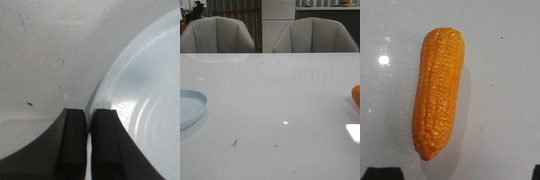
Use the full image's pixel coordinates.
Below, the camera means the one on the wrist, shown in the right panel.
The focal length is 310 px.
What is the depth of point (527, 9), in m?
0.385
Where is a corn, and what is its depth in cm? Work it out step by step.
Position in the image: (437, 100)
Opposite edges: (429, 160), (446, 27)
Apparent span = √((446 - 429)² + (160 - 27)²) = 134 px
Physical span ≈ 13.2 cm
Depth = focal length × physical span / apparent span = 310 × 13.2 / 134 = 30.5 cm
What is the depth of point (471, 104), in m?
0.327
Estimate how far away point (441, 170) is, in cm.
29.7
